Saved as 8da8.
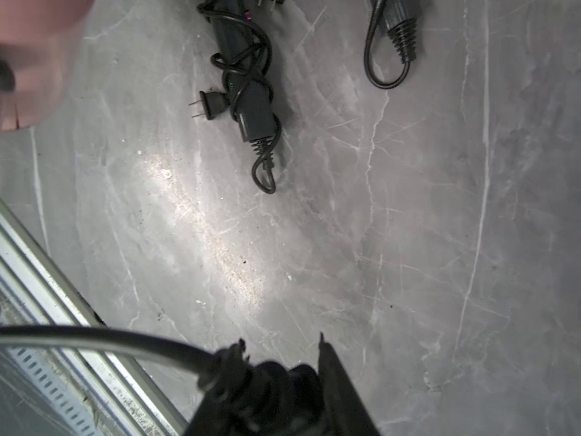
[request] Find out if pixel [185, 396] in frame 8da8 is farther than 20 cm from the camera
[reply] yes
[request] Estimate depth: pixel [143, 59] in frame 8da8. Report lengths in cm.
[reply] 26.2
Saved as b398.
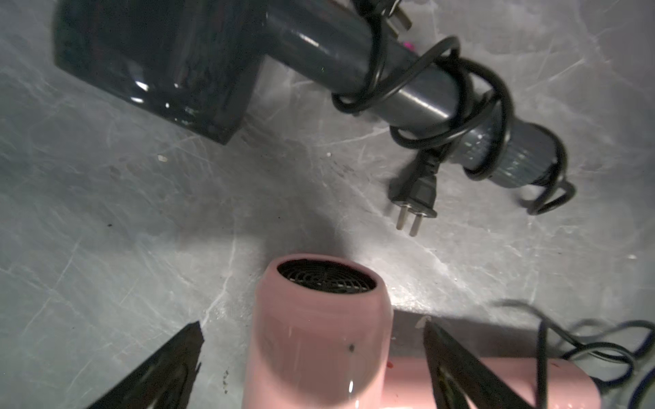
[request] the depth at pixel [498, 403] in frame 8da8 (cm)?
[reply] 32.5
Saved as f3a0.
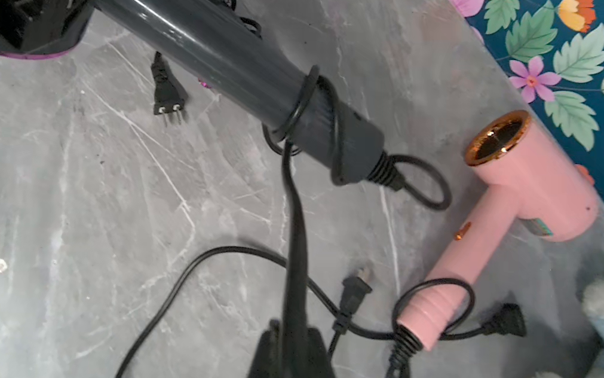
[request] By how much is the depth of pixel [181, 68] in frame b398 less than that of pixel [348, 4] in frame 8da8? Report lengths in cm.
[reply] 15.4
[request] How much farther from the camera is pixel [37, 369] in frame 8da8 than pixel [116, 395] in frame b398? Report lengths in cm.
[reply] 28.7
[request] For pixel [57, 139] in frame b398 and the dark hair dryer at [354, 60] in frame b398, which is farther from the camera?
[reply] pixel [57, 139] in frame b398
